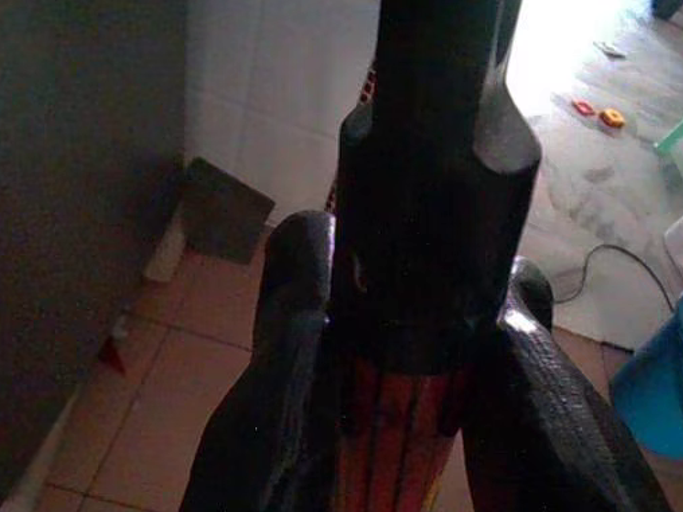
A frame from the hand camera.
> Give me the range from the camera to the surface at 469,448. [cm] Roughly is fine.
8
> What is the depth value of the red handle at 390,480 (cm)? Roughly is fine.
9
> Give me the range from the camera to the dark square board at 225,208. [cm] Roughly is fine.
93
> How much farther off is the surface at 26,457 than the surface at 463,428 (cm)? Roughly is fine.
51
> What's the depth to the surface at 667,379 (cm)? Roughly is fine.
88
